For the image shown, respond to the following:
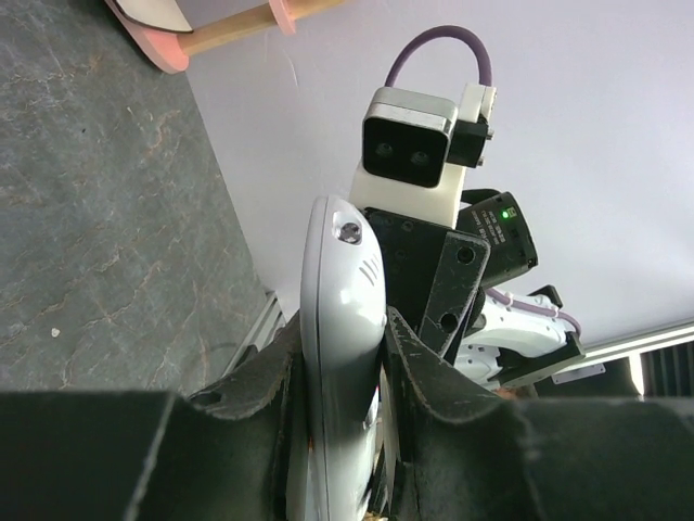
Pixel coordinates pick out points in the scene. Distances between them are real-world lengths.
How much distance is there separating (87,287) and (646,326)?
3.118 ft

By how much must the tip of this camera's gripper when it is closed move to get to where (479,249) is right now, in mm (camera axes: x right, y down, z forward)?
(62, -25, 51)

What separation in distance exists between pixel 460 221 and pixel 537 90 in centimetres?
55.6

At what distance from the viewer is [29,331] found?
0.27 m

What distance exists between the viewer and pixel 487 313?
0.39m

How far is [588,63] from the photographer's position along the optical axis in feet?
2.29

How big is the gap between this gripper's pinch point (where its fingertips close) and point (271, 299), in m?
0.66

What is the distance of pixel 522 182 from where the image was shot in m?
0.76

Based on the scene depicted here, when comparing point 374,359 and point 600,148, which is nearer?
point 374,359

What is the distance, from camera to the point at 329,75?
28.04 inches

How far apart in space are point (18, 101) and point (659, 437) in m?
0.42

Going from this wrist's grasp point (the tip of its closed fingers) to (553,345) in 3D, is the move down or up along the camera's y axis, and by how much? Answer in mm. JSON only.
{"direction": "down", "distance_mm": 78}

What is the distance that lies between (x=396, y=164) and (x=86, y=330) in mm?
269

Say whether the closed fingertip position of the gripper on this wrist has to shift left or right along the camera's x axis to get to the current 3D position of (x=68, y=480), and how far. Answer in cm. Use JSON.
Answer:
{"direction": "left", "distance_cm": 1.8}

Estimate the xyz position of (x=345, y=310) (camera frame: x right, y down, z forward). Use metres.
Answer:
(-0.002, 0.011, 0.093)

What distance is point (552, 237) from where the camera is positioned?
790 millimetres

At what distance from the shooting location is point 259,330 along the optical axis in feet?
2.26

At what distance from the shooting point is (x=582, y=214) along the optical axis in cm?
77.6

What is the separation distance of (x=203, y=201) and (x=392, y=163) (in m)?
0.46

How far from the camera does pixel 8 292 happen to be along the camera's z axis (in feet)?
0.87

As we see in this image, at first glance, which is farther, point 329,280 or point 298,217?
point 298,217

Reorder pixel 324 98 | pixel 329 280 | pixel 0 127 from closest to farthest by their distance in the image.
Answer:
pixel 329 280, pixel 0 127, pixel 324 98

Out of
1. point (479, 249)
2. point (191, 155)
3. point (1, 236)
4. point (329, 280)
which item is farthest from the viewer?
point (191, 155)

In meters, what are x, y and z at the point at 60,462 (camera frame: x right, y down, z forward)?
(-0.022, 0.015, 0.031)

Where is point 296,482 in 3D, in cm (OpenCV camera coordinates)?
(-1.3, 5.0, 9.6)

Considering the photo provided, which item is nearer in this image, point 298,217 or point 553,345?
point 553,345

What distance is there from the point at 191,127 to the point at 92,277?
36.8cm
